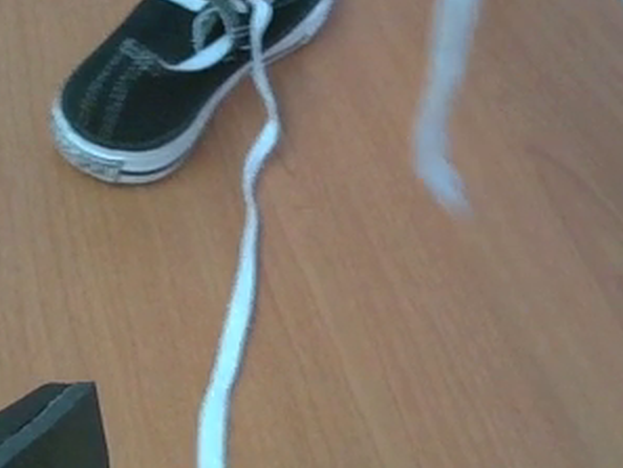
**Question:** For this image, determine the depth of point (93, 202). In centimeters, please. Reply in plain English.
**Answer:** From where the picture was taken, point (93, 202) is about 38.9 centimeters away.

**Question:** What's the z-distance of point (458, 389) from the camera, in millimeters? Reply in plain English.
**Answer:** The camera sees point (458, 389) at a depth of 376 millimeters.

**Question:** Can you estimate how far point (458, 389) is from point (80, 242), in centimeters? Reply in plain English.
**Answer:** The distance separating point (80, 242) and point (458, 389) is roughly 18.0 centimeters.

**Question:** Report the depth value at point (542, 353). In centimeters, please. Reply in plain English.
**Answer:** The camera is separated from point (542, 353) by 40.3 centimeters.

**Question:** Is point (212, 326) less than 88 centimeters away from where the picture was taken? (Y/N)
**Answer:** Y

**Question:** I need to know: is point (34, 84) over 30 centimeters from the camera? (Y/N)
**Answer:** Y

